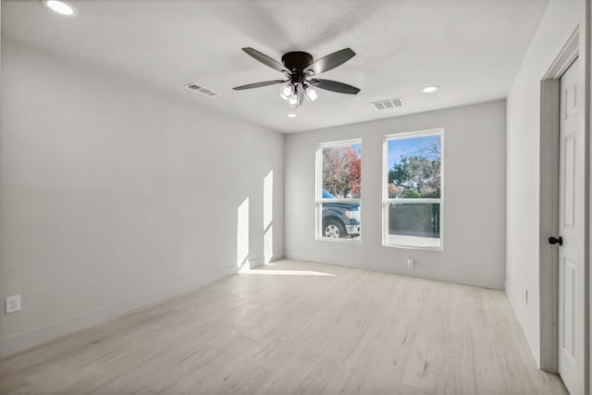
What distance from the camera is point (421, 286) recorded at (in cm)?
402

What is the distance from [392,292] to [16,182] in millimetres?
4110

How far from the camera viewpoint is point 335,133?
5273mm

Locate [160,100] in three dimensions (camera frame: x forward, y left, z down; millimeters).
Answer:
(3514, 1675, -1200)

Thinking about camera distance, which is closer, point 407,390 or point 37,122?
point 407,390

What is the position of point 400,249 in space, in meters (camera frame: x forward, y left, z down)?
(4.62, -1.69, 0.84)

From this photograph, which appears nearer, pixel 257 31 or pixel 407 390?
pixel 407 390

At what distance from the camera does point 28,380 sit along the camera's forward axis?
1987mm

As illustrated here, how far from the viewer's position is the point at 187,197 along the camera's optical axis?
3852mm

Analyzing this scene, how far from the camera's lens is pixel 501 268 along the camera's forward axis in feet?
12.7

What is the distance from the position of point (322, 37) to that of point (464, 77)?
182 cm

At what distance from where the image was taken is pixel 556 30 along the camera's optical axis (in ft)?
5.95

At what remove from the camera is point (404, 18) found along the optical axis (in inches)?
82.0

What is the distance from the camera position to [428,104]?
401 cm

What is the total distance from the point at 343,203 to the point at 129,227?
11.5 ft

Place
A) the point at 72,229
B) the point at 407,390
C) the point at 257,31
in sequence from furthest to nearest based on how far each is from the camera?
the point at 72,229 → the point at 257,31 → the point at 407,390

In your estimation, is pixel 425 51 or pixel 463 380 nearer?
pixel 463 380

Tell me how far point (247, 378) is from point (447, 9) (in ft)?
9.67

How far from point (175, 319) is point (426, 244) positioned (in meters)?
3.67

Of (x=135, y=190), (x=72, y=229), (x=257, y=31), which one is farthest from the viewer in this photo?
(x=135, y=190)

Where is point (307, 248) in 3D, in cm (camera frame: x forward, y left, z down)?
(561, -23, 100)

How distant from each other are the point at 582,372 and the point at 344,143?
435cm

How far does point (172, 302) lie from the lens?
344 centimetres
